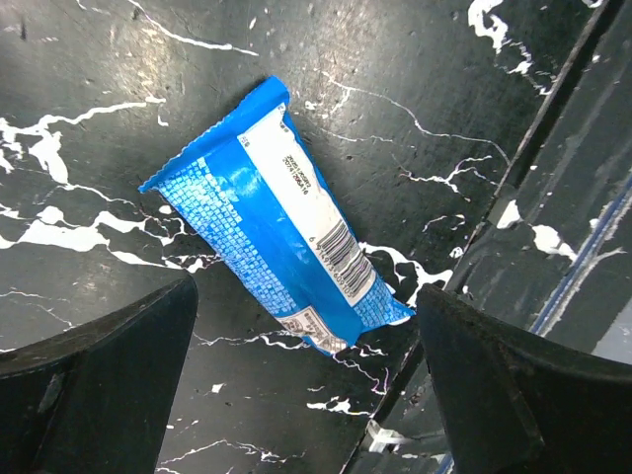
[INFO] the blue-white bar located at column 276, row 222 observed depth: 146mm
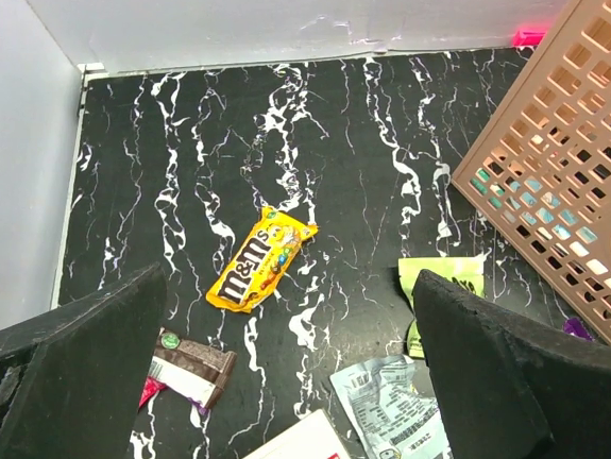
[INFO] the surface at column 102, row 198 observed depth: 476mm
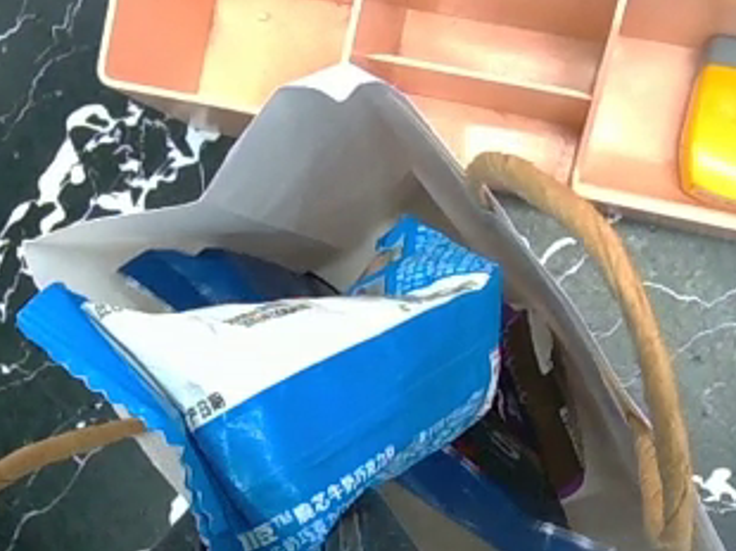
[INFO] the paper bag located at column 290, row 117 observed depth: 192mm
